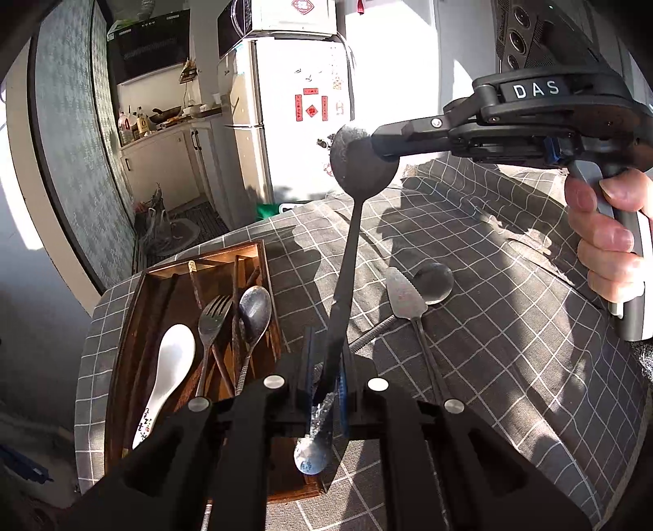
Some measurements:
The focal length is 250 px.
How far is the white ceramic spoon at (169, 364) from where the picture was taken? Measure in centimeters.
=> The white ceramic spoon at (169, 364) is at a depth of 18.3 cm.
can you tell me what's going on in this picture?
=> a hand holds a black gripper tool marked das near a large metal spoon, over a table with a grey checked cloth and a wooden tray of utensils, with a kitchen area and fridge behind.
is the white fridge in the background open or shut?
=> shut
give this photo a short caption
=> sorting cutlery on a checked tablecloth
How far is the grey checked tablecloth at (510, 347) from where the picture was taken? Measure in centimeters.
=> The depth of the grey checked tablecloth at (510, 347) is 19.3 cm.
